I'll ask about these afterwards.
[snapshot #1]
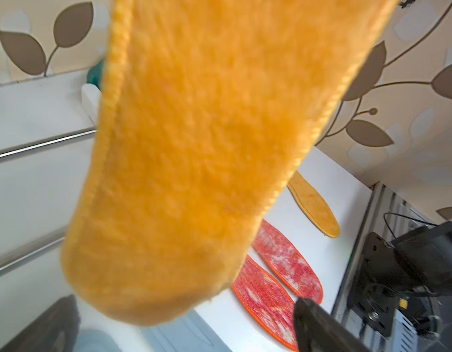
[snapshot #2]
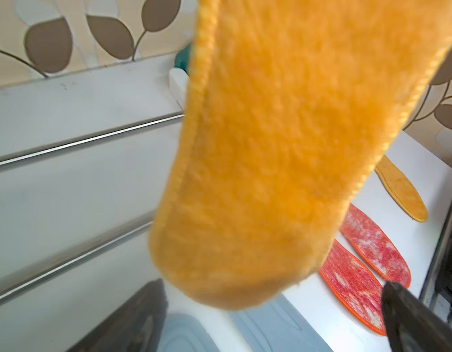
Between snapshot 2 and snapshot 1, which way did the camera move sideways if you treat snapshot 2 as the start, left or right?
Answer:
right
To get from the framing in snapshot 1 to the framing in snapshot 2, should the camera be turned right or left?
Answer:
left
